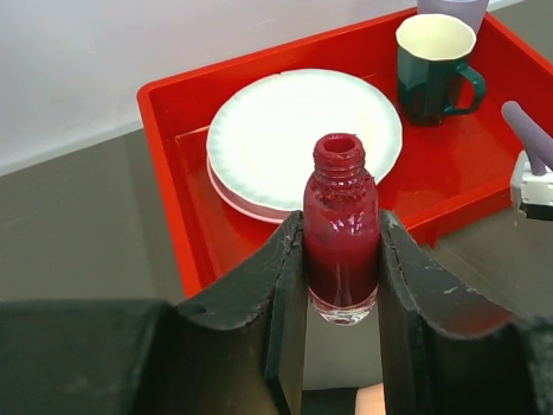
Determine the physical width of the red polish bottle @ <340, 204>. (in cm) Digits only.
1.9
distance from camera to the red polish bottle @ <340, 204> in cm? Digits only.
11.2
